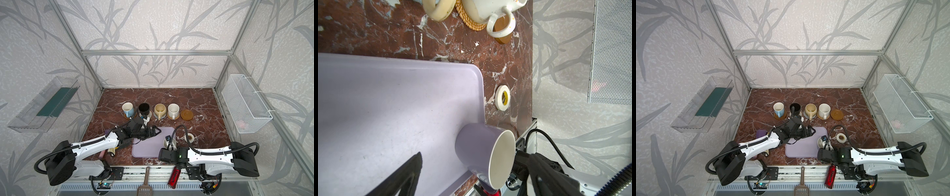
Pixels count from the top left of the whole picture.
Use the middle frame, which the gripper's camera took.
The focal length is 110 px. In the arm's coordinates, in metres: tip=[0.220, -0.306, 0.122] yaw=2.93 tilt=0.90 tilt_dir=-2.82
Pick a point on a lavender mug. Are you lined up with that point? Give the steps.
Lavender mug: at (474, 146)
Going straight down, the gripper lands at: (420, 130)
Gap right in the image ~ 0.063 m
Gap up in the image ~ -0.028 m
Image right, in the arm's axes = (cos(yaw), sin(yaw)) = (cos(2.93), sin(2.93)) = (-0.978, 0.210)
Image up, in the arm's axes = (-sin(yaw), cos(yaw)) = (-0.210, -0.978)
Move = gap right * image right + gap up * image up = 0.063 * (-0.978, 0.210) + (-0.028) * (-0.210, -0.978) = (-0.056, 0.041) m
New position = tip + move = (0.220, -0.306) + (-0.056, 0.041) = (0.164, -0.265) m
Distance to move = sqrt((-0.056)**2 + 0.041**2) = 0.069 m
Lined up (within 0.02 m)? 0.069 >= 0.02, so no
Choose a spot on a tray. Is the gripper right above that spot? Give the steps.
Tray: at (385, 101)
Going straight down, the gripper lands at: (420, 130)
Gap right in the image ~ -0.040 m
Gap up in the image ~ 0.045 m
Image right, in the arm's axes = (cos(yaw), sin(yaw)) = (cos(2.93), sin(2.93)) = (-0.978, 0.210)
Image up, in the arm's axes = (-sin(yaw), cos(yaw)) = (-0.210, -0.978)
Move = gap right * image right + gap up * image up = -0.040 * (-0.978, 0.210) + 0.045 * (-0.210, -0.978) = (0.030, -0.052) m
New position = tip + move = (0.220, -0.306) + (0.030, -0.052) = (0.250, -0.358) m
Distance to move = sqrt(0.030**2 + (-0.052)**2) = 0.060 m
Lined up (within 0.02 m)? 0.060 >= 0.02, so no
